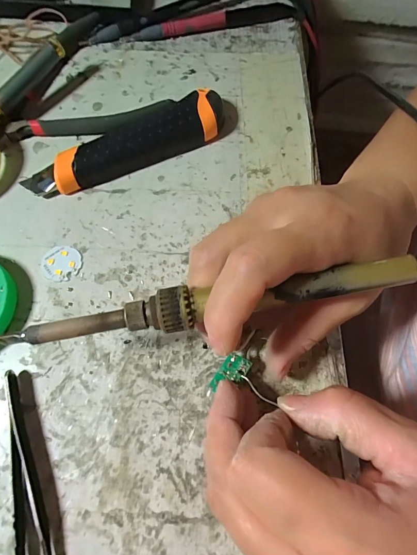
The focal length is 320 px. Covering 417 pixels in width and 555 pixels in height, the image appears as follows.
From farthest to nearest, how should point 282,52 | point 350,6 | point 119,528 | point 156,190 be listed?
point 350,6
point 282,52
point 156,190
point 119,528

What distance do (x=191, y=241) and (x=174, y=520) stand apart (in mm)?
154

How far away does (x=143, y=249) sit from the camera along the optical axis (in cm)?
20.7

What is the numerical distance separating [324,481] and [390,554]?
0.071 feet

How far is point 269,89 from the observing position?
262mm

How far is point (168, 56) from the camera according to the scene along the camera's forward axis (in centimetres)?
27.4

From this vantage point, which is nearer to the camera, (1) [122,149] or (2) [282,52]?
(1) [122,149]

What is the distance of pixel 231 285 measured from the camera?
11.9cm

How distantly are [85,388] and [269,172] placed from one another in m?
0.187

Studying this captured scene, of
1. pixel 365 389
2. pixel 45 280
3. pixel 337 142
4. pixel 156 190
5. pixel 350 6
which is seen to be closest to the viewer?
pixel 45 280

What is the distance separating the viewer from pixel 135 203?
22.1 centimetres

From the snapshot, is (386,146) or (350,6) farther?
(350,6)

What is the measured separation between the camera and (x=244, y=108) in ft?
0.833

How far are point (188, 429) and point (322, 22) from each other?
22.25 inches

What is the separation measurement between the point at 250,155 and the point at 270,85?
7.6cm

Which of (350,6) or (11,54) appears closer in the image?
(11,54)

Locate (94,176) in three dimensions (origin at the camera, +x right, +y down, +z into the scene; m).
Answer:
(-0.079, -0.070, 0.219)

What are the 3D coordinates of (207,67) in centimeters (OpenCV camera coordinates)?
(0.0, -17.9, 26.9)

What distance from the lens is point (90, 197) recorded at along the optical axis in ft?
0.727

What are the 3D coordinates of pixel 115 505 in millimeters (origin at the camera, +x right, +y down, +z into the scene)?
(-46, 113, 156)

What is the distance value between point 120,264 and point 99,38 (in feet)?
0.705

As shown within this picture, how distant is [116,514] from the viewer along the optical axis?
15.5cm

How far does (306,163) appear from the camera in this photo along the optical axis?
0.772ft
